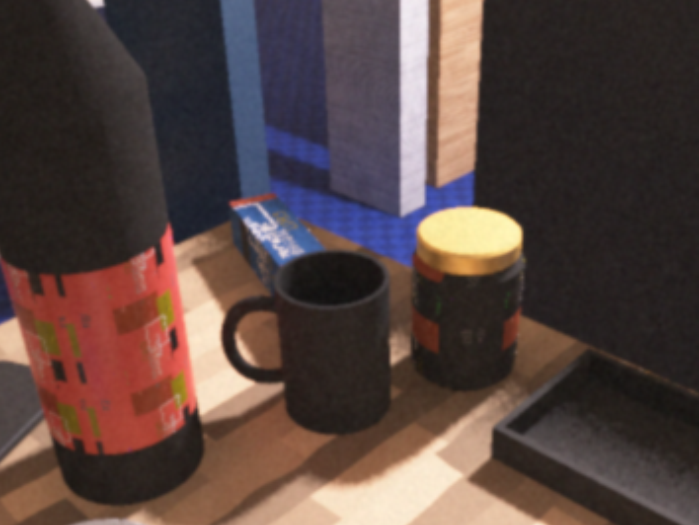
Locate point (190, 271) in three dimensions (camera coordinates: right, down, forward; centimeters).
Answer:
(-13.1, 0.7, 74.7)

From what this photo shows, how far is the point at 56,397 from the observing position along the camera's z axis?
1.579ft

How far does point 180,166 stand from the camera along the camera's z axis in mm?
1922

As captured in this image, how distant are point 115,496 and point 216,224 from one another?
1423mm

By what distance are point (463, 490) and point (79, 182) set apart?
27.2 centimetres

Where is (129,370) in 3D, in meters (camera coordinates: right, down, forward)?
(-0.116, 0.056, 0.471)

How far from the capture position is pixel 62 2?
0.404 meters

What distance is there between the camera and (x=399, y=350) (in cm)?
64.0

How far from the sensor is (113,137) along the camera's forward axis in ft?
1.372

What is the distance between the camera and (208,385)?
61.1 centimetres

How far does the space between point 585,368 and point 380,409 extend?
0.452 feet

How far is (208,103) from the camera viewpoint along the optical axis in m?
1.762

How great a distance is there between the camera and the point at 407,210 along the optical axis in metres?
2.413

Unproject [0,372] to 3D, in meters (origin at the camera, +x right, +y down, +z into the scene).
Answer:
(-0.241, 0.076, 0.618)

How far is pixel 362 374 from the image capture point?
1.783 feet
